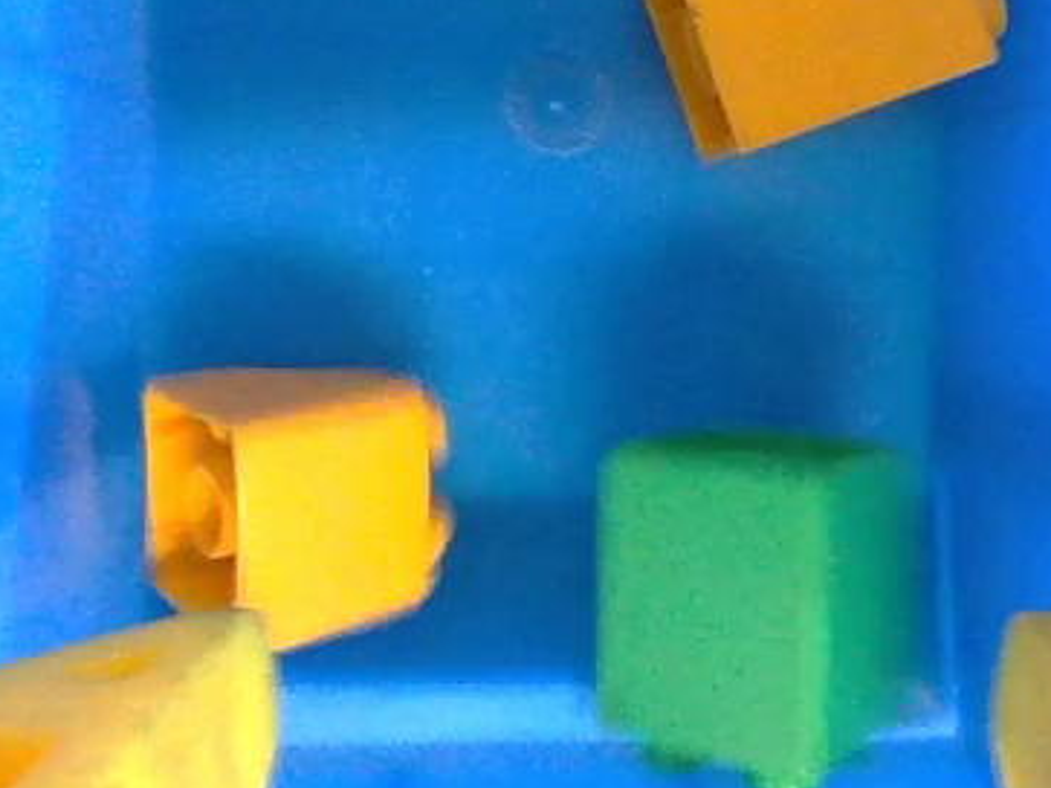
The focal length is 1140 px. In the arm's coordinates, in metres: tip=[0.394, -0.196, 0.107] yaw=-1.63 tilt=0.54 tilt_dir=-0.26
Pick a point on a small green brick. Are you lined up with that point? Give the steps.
Small green brick: pixel (757, 551)
Where the gripper would land: (570, 434)
Gap right in the image ≈ 0.021 m
Gap up in the image ≈ -0.009 m
Image right, in the arm's axes = (cos(yaw), sin(yaw)) = (cos(-1.63), sin(-1.63)) = (-0.059, -0.998)
Image up, in the arm's axes = (-sin(yaw), cos(yaw)) = (0.998, -0.059)
Move = gap right × image right + gap up × image up = 0.021 × (-0.059, -0.998) + (-0.009) × (0.998, -0.059) = (-0.010, -0.020) m
New position = tip + move = (0.394, -0.196) + (-0.010, -0.020) = (0.384, -0.216) m
Length of the move = √((-0.010)² + (-0.020)²) = 0.022 m
Lined up (within 0.02 m)? 0.022 ≥ 0.02, so no
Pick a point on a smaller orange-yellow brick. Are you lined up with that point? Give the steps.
Smaller orange-yellow brick: pixel (815, 1)
Where the gripper would land: (570, 434)
Gap right in the image ≈ 0.029 m
Gap up in the image ≈ 0.063 m
Image right, in the arm's axes = (cos(yaw), sin(yaw)) = (cos(-1.63), sin(-1.63)) = (-0.059, -0.998)
Image up, in the arm's axes = (-sin(yaw), cos(yaw)) = (0.998, -0.059)
Move = gap right × image right + gap up × image up = 0.029 × (-0.059, -0.998) + 0.063 × (0.998, -0.059) = (0.061, -0.033) m
New position = tip + move = (0.394, -0.196) + (0.061, -0.033) = (0.455, -0.229) m
Length of the move = √(0.061² + (-0.033)²) = 0.069 m
Lined up (within 0.02 m)? 0.069 ≥ 0.02, so no
